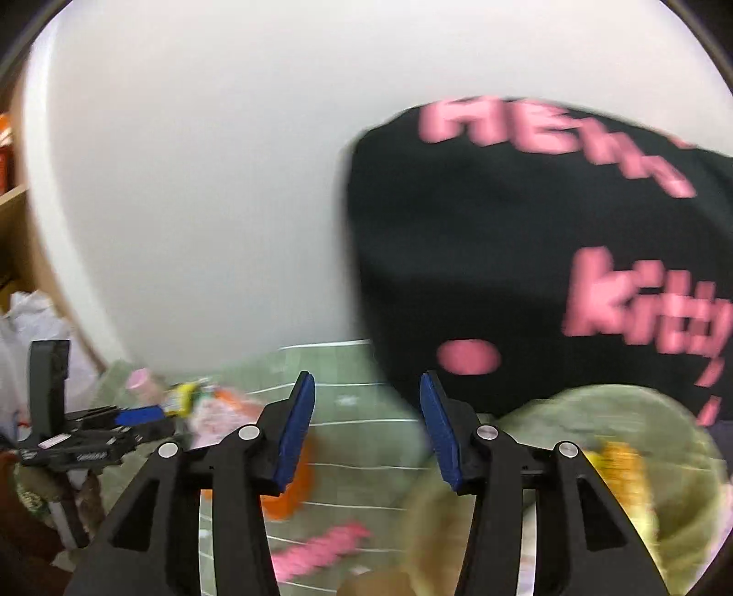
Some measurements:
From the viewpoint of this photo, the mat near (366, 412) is 0.269 metres away.
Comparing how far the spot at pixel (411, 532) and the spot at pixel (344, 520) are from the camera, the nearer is the spot at pixel (411, 532).
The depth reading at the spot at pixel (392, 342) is 0.239 metres.
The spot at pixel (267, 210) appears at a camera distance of 0.276 metres.
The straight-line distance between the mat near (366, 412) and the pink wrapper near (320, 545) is 0.143 metres.
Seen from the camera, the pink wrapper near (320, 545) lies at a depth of 0.185 metres.
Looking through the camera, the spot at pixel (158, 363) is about 0.430 metres away.
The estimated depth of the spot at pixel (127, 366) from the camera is 0.404 metres.
